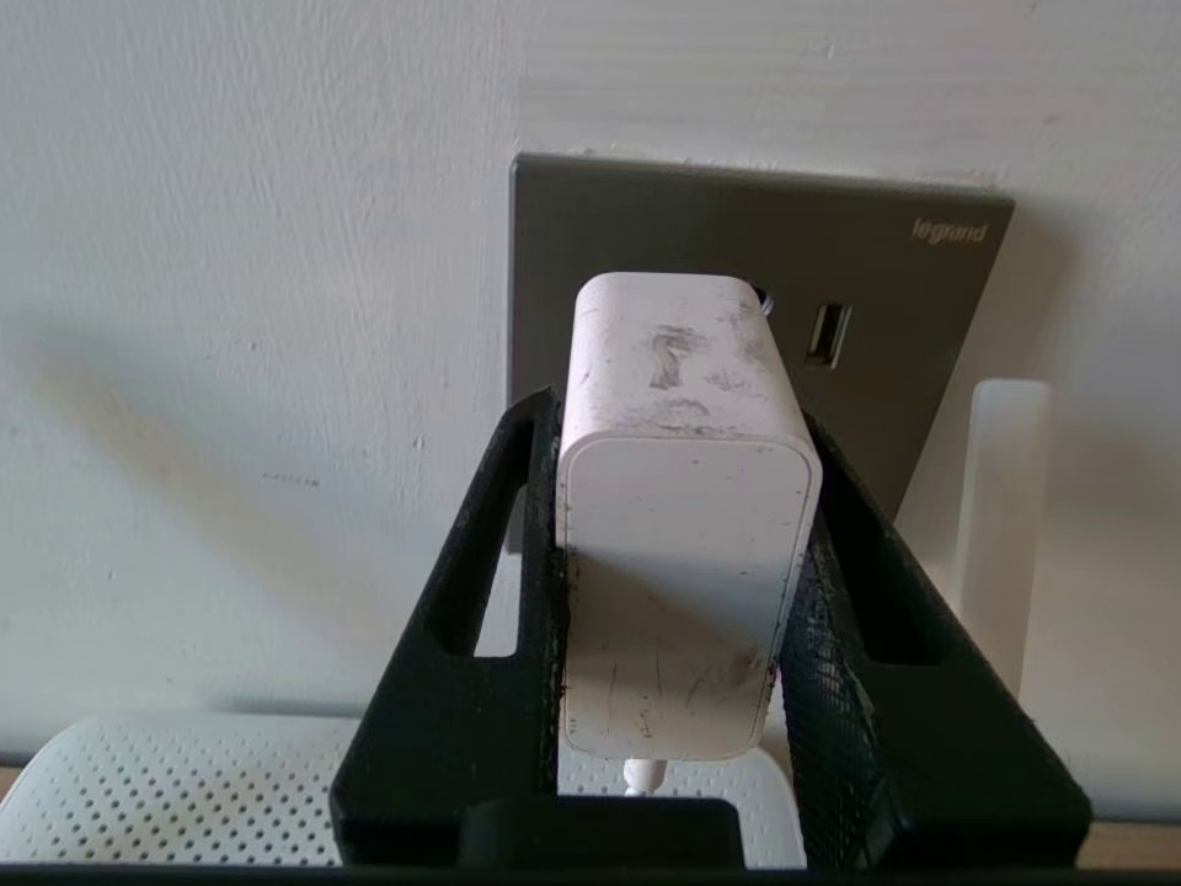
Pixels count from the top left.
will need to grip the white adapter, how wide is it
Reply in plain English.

Looks like 1.2 in.

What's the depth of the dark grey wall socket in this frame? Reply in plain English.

6.0 in, roughly.

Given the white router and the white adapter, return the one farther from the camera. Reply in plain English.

That would be the white router.

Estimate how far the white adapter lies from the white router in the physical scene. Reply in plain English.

Best guess: 7.2 in.

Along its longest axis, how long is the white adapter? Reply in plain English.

Around 2.9 in, longest side.

